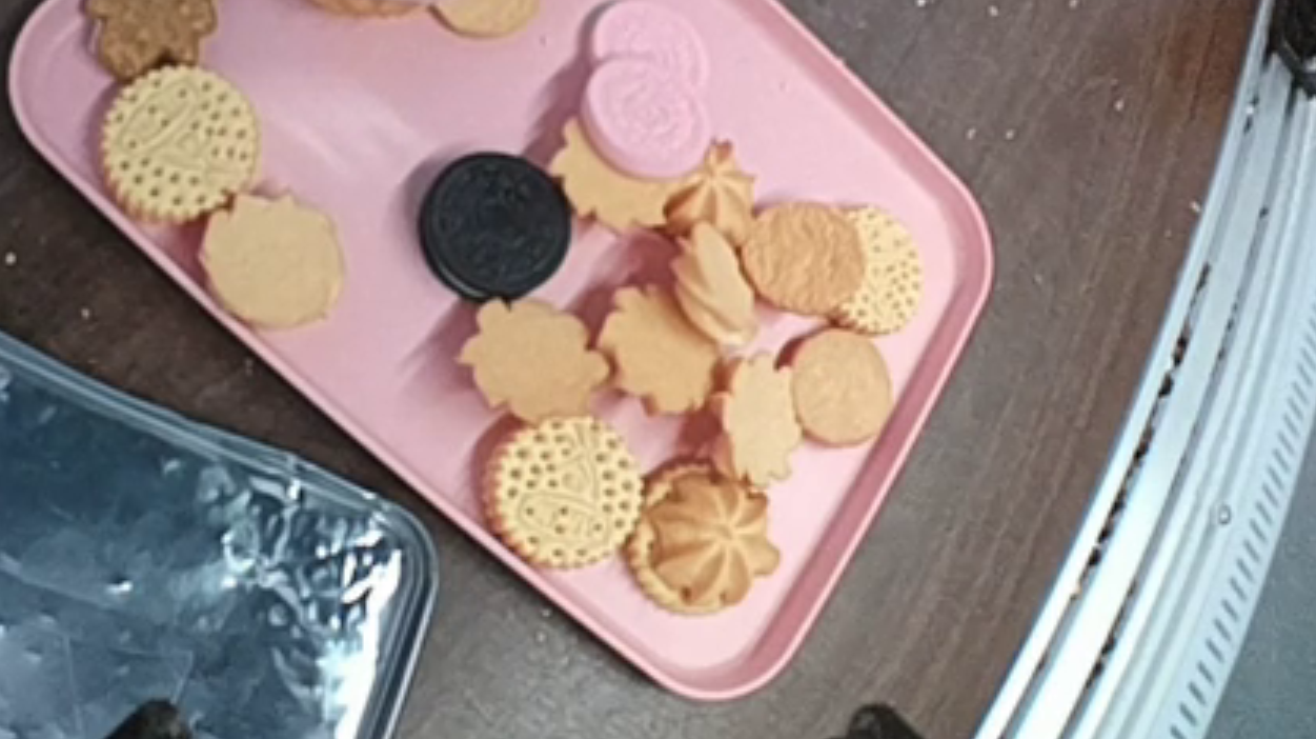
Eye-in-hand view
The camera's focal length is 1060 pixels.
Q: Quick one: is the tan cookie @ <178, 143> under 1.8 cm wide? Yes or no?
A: No
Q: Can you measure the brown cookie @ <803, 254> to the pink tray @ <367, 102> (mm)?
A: Around 153 mm.
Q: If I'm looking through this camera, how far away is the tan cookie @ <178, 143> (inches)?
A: Roughly 11.7 in from the viewpoint.
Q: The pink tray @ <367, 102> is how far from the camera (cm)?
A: 33.0 cm or so.
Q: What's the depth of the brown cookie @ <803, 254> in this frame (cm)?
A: The depth is 35.1 cm.
